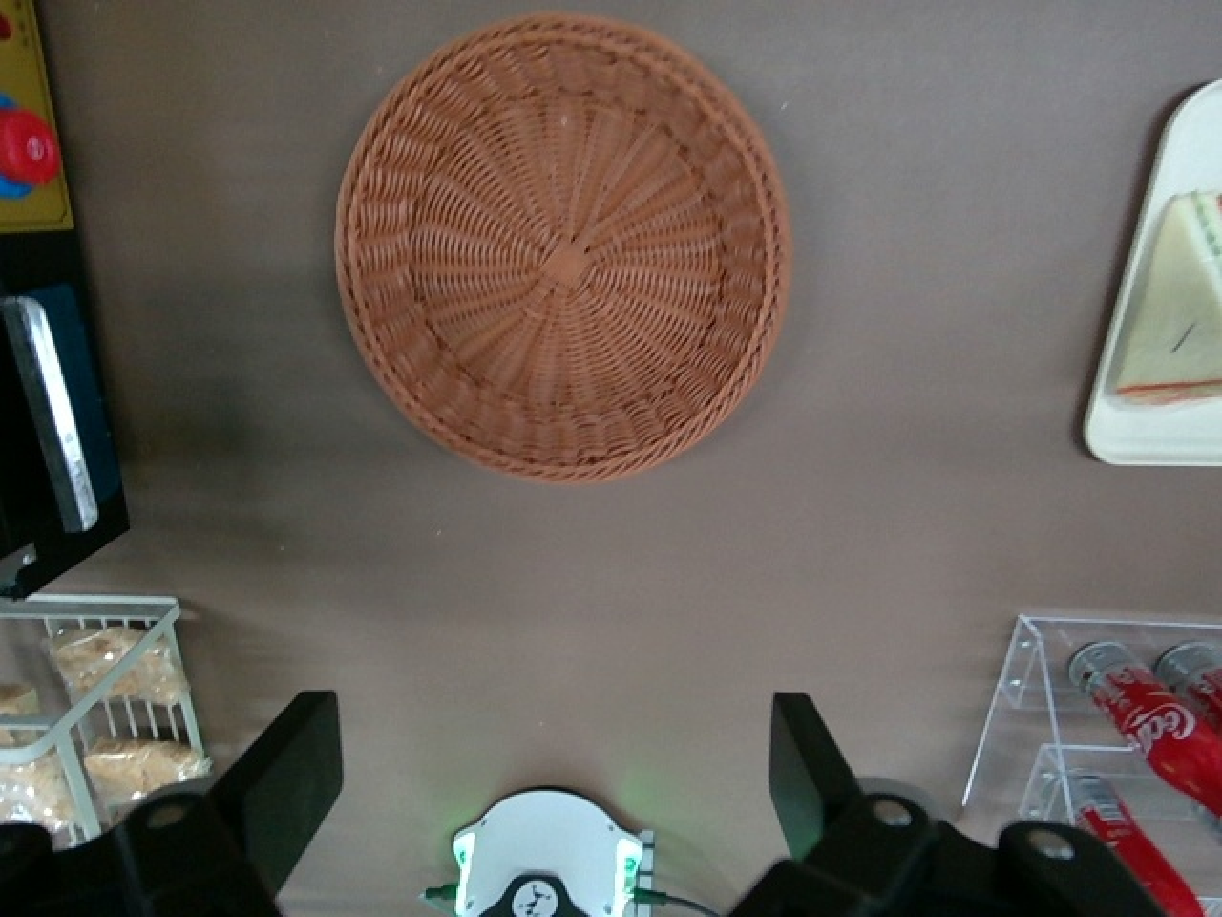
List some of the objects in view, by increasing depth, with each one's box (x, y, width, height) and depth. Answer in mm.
1. black toaster oven: [0, 2, 128, 596]; 469 mm
2. white plastic tray: [1085, 80, 137, 386]; 490 mm
3. wrapped bread: [1115, 191, 107, 214]; 508 mm
4. brown wicker basket: [336, 15, 454, 466]; 508 mm
5. red soda bottle: [1069, 642, 153, 174]; 541 mm
6. red soda bottle: [1067, 772, 138, 145]; 567 mm
7. wrapped bread: [50, 627, 137, 78]; 615 mm
8. wrapped bread: [84, 739, 126, 69]; 665 mm
9. white wire basket: [0, 594, 204, 252]; 677 mm
10. clear acrylic container: [957, 615, 265, 302]; 679 mm

